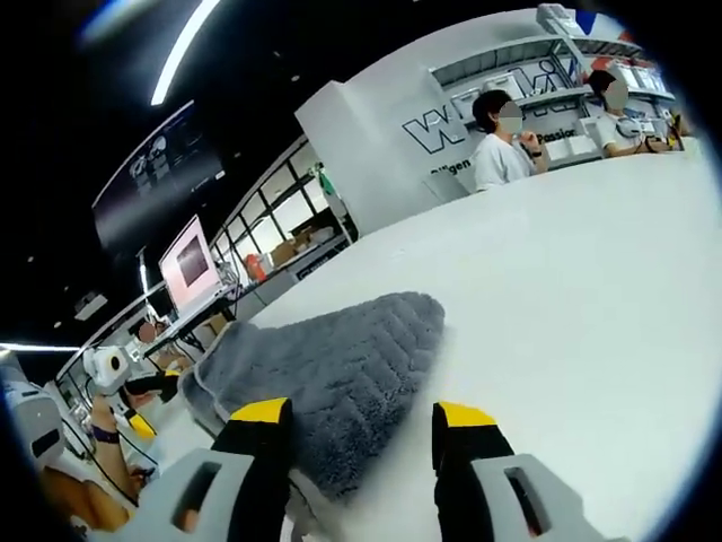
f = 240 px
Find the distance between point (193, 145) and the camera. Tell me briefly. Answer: Looks like 49 cm.
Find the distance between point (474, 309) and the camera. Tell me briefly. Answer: Looks like 20 cm.
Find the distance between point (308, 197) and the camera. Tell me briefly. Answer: Looks like 374 cm.
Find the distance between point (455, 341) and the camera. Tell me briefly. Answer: Looks like 18 cm.
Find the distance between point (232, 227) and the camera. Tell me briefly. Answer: Looks like 500 cm.
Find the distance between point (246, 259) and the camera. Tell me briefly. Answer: Looks like 225 cm.
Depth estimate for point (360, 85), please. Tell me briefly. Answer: 203 cm from the camera.
